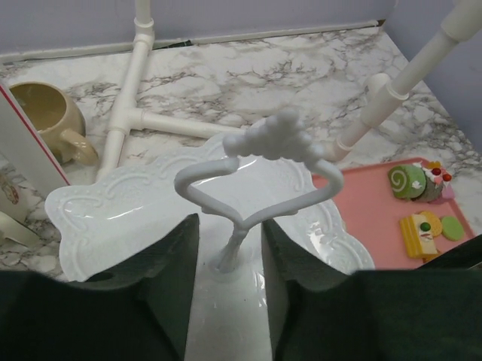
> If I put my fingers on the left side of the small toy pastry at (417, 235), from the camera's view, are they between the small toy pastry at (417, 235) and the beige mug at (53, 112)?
yes
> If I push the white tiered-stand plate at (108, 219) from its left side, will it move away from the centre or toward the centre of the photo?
toward the centre
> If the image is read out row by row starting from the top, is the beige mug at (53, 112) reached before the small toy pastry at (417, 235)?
yes
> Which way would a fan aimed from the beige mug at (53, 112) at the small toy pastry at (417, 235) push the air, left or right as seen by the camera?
right
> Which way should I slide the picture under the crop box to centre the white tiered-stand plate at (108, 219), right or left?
right
